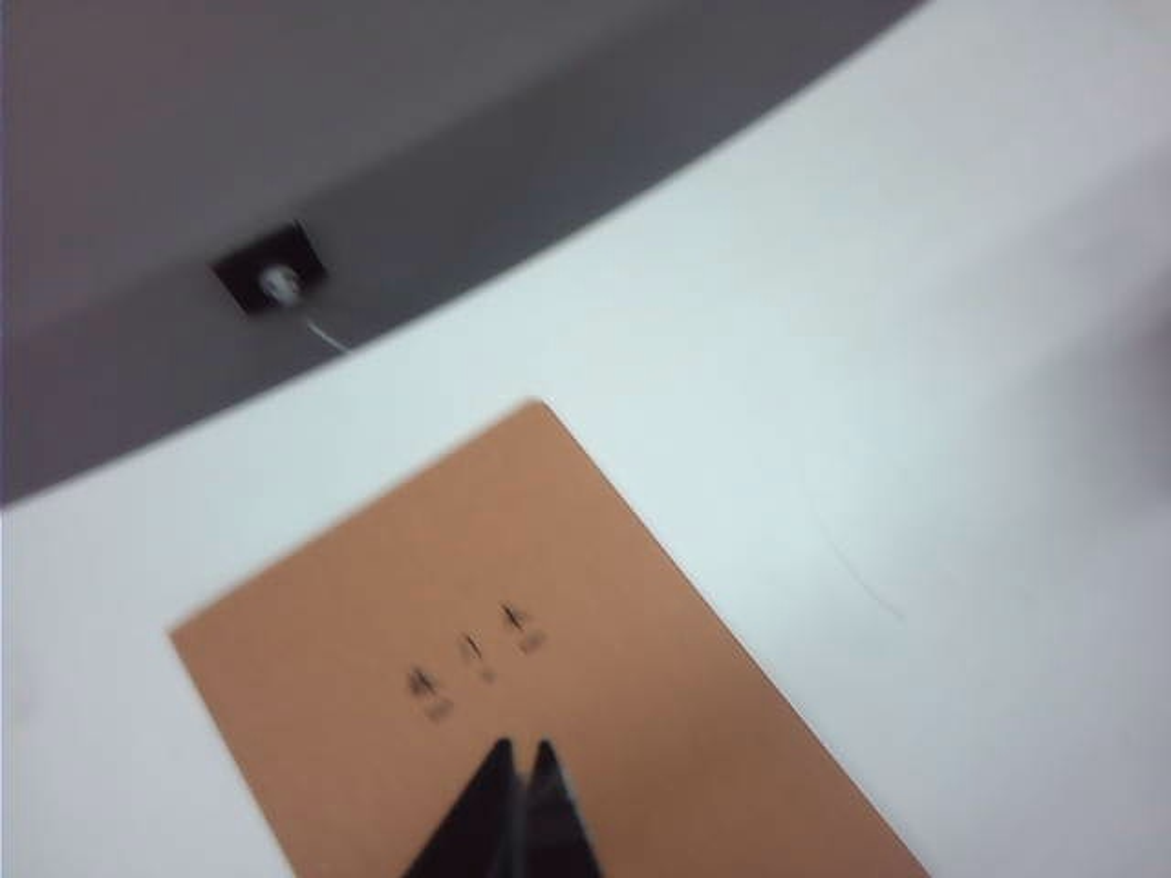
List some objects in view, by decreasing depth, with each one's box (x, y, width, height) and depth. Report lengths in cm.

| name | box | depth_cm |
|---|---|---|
| white plug | [258, 263, 44, 44] | 80.9 |
| brown cardboard box | [174, 404, 752, 474] | 32.7 |

